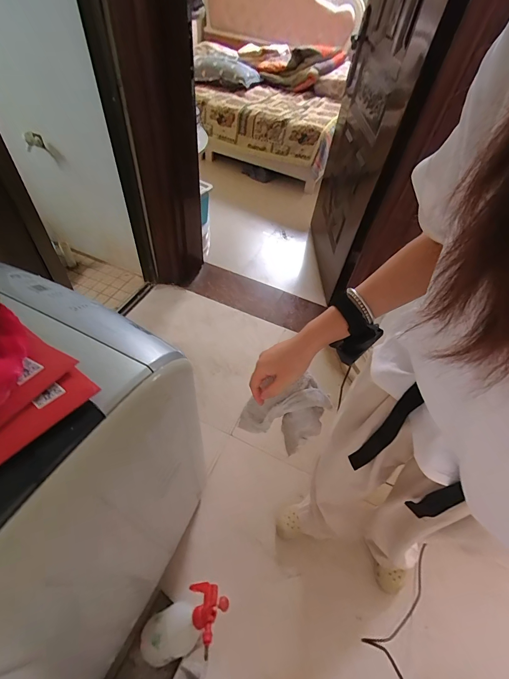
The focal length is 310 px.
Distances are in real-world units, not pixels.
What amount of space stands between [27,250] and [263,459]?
3.966ft

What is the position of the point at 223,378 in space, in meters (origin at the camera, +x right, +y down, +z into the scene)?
(-0.145, 0.184, 1.474)

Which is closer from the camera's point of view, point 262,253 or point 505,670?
point 505,670

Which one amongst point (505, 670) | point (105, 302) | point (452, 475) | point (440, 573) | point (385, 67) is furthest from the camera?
point (105, 302)

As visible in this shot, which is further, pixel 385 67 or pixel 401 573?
pixel 385 67

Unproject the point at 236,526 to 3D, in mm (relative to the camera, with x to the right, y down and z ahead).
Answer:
(-65, 673, 1127)

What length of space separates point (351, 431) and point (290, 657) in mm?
813

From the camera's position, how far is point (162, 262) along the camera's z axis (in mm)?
1834

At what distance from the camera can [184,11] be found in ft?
3.865

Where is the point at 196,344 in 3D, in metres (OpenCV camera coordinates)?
(-0.288, 0.026, 1.549)

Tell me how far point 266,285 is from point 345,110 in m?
1.244

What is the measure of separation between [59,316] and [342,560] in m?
1.186

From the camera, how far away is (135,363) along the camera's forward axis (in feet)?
1.429

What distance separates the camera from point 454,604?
1.019 meters

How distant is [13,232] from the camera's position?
109.0cm

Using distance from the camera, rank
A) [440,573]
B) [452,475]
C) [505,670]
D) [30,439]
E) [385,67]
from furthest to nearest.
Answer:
1. [385,67]
2. [440,573]
3. [505,670]
4. [452,475]
5. [30,439]

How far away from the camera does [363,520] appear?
42.79 inches

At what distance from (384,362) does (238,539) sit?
3.092 feet

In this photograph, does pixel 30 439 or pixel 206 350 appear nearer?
pixel 30 439

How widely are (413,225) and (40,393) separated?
1.142 metres

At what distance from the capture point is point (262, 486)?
1216mm

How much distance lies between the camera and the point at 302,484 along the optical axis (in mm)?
1228

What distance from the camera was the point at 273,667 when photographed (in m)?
0.913
